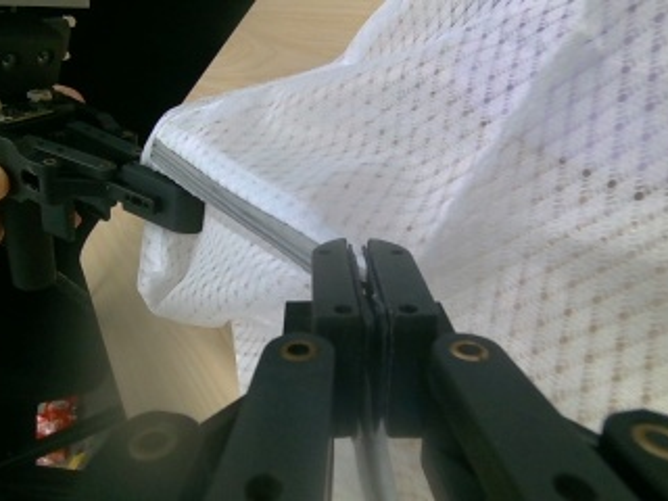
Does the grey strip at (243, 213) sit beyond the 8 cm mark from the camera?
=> Yes
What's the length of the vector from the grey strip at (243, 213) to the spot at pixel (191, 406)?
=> The distance is about 12.9 cm.
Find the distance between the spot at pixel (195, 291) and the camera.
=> The depth is 19.5 cm.
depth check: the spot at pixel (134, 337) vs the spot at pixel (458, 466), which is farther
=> It would be the spot at pixel (134, 337).
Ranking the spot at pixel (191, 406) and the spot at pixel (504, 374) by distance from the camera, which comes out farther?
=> The farther one is the spot at pixel (191, 406).
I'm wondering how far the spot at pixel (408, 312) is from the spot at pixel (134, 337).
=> Around 27.3 cm.
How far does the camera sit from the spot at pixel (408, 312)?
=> 7.8 cm from the camera.
